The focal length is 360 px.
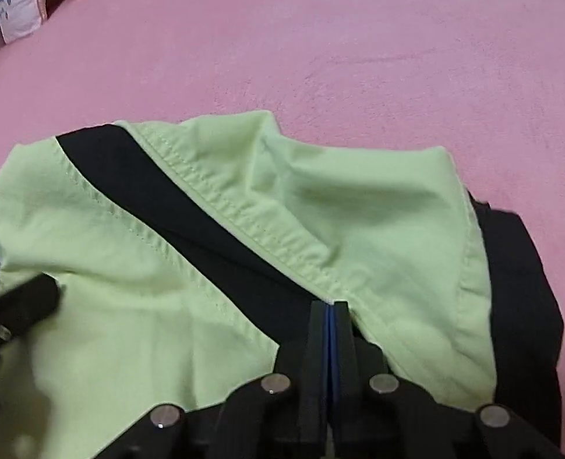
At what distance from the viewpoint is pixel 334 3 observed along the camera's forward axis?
0.986 feet

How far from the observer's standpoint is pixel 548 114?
16.8 cm

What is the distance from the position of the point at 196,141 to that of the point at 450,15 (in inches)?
9.82

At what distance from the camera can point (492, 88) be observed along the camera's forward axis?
0.191m

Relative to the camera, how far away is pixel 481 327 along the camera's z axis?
0.379 ft

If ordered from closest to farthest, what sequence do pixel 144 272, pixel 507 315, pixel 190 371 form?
pixel 507 315 < pixel 190 371 < pixel 144 272

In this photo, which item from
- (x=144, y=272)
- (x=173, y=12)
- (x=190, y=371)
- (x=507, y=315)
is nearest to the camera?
(x=507, y=315)

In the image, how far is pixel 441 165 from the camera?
134 millimetres

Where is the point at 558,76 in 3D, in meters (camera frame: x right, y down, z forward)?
(0.194, -0.111, 0.182)

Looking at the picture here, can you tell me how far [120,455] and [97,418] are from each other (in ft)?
0.364

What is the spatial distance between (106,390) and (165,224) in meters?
0.088

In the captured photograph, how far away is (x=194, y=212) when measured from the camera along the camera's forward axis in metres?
0.164

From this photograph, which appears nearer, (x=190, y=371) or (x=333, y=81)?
(x=190, y=371)

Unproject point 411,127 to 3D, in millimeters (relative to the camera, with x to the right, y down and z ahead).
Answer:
(73, -59, 190)

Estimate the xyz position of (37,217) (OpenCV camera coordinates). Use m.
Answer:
(-0.156, -0.006, 0.188)

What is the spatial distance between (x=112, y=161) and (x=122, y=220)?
0.034 metres

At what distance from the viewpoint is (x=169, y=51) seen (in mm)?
328

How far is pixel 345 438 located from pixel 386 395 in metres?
0.014

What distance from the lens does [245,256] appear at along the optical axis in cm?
15.2

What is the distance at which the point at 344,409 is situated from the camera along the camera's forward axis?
7.3cm

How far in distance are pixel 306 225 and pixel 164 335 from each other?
8.3 centimetres

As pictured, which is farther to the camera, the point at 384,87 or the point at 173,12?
the point at 173,12

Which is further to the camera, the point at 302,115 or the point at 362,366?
the point at 302,115
